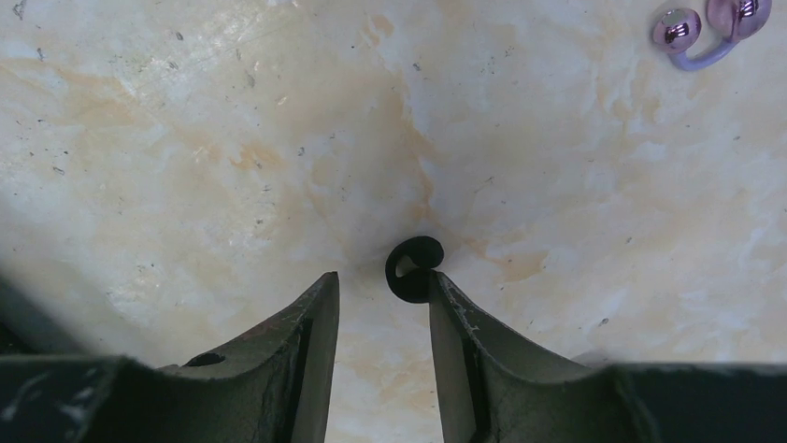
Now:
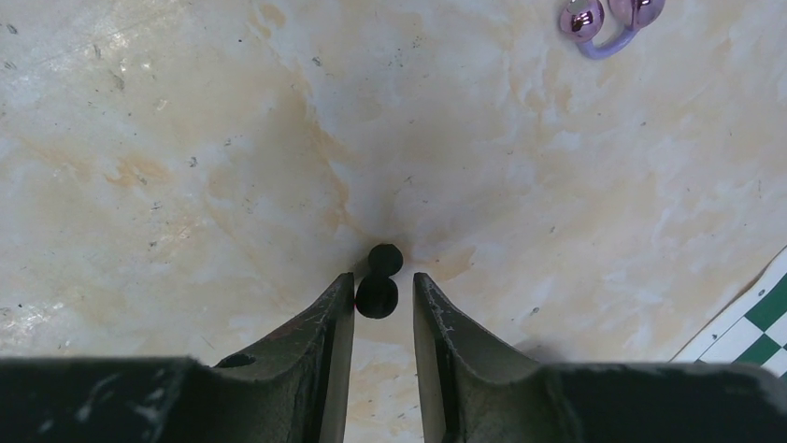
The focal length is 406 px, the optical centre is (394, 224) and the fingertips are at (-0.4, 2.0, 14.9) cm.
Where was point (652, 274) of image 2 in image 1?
[738, 297]
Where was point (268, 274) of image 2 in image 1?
[353, 258]
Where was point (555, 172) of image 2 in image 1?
[636, 182]
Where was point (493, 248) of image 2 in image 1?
[567, 253]
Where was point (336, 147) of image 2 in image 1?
[425, 145]
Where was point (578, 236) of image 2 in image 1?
[655, 250]
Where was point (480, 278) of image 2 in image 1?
[551, 283]
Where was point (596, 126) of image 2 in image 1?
[684, 138]
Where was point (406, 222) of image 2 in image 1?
[483, 221]
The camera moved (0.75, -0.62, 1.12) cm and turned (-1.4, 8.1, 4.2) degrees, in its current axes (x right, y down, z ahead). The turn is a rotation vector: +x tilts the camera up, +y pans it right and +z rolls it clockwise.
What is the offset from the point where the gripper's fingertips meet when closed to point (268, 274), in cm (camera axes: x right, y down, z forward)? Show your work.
Same point in image 1: (353, 258)
Lens distortion: small
With the camera's turn undone = (353, 258) rotated by (1.4, -8.1, -4.2) degrees = (296, 254)
Shift in x = 296 - 268 = 28 px
Pixels from centre = 296 - 394 = -98 px
Depth = (focal length · move right - pixels from centre · move ahead) / shift = (406 · 0.75 - (-98) · 1.12) / 28 = (304.5 - (-109.76)) / 28 = 414.26 / 28 = 14.8 cm
Right of the camera = (x - centre x) · depth / focal length = (268 - 394) · 14.8 / 406 = -4.6 cm
Down from the camera = (y - centre y) · depth / focal length = (274 - 224) · 14.8 / 406 = 1.8 cm
Offset = (right, down, depth) - fingertips = (-4.6, 1.8, 14.8) - (-0.4, 2.0, 14.9) = (-4.2, -0.2, -0.1) cm
Would closing now pinch that exact spot? maybe
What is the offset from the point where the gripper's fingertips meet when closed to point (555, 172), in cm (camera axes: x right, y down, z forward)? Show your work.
Same point in image 1: (636, 182)
Lens distortion: small
With the camera's turn undone = (636, 182) rotated by (1.4, -8.1, -4.2) degrees = (561, 161)
Shift in y = 161 - 172 = -11 px
Pixels from centre = 161 - 224 = -63 px
Depth = (focal length · move down - pixels from centre · move ahead) / shift = (406 · (-0.62) - (-63) · 1.12) / (-11) = (-251.72 - (-70.56)) / (-11) = -181.16 / (-11) = 16.5 cm
Right of the camera = (x - centre x) · depth / focal length = (555 - 394) · 16.5 / 406 = 6.5 cm
Down from the camera = (y - centre y) · depth / focal length = (172 - 224) · 16.5 / 406 = -2.1 cm
Offset = (right, down, depth) - fingertips = (6.5, -2.1, 16.5) - (-0.4, 2.0, 14.9) = (6.9, -4.1, 1.6) cm
Would closing now pinch that exact spot? no
